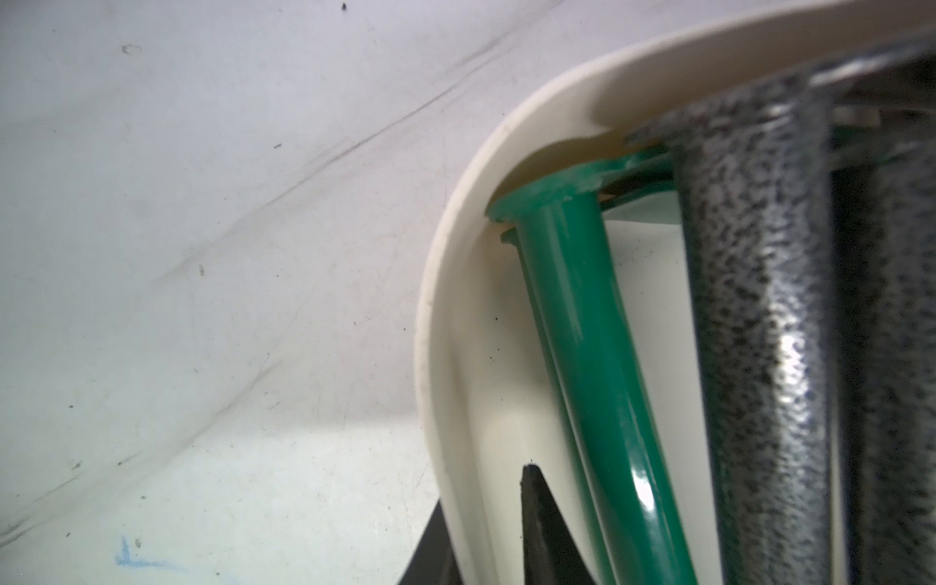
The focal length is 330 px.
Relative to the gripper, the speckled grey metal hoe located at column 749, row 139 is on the right.
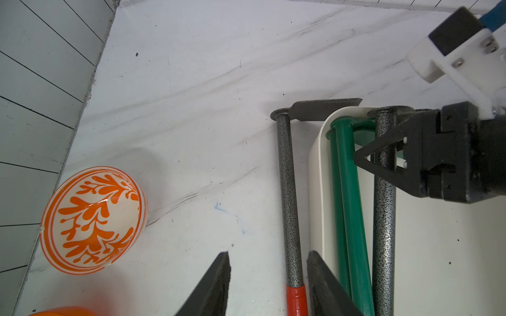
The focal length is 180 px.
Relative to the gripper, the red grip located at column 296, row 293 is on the right.
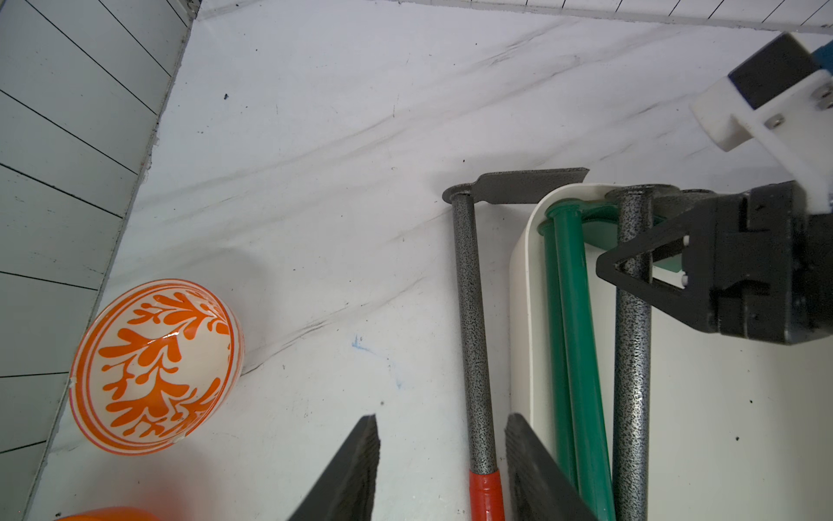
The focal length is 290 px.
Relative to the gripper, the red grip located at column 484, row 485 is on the right.
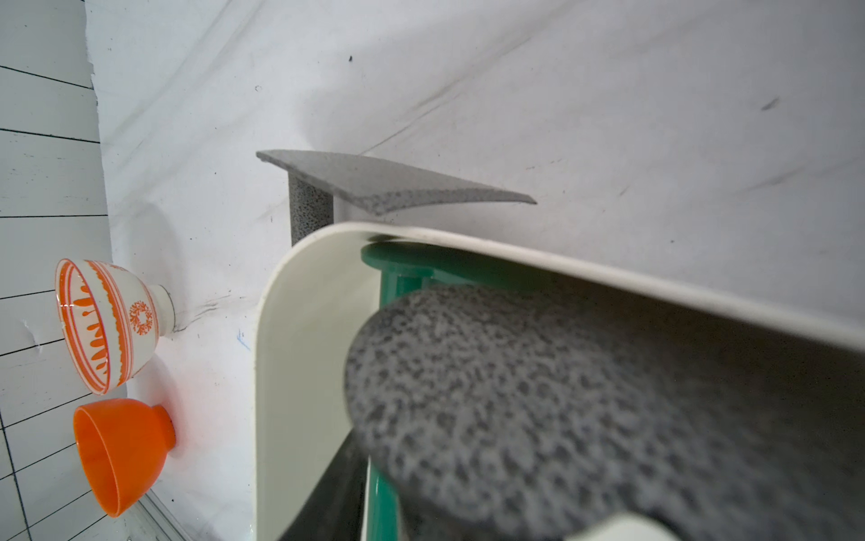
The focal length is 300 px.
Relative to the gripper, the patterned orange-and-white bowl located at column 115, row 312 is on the left.
